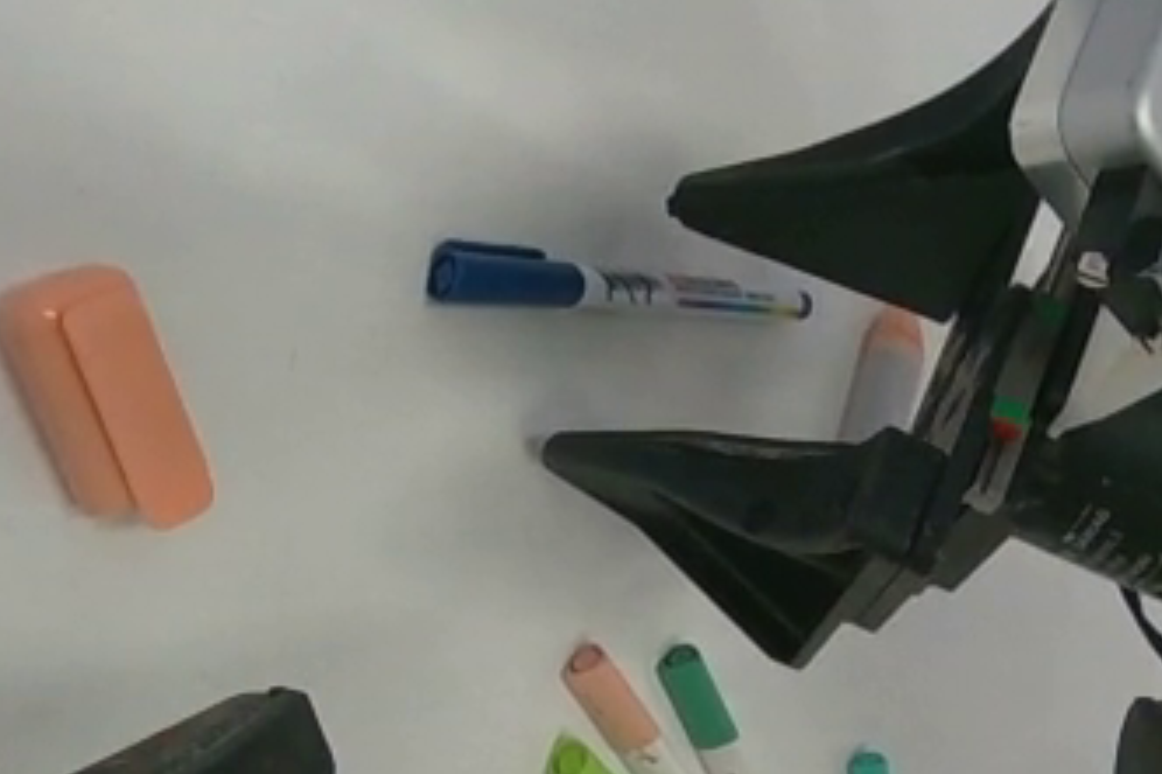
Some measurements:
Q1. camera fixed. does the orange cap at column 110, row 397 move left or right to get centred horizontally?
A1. Right.

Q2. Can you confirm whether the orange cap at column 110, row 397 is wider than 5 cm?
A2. No.

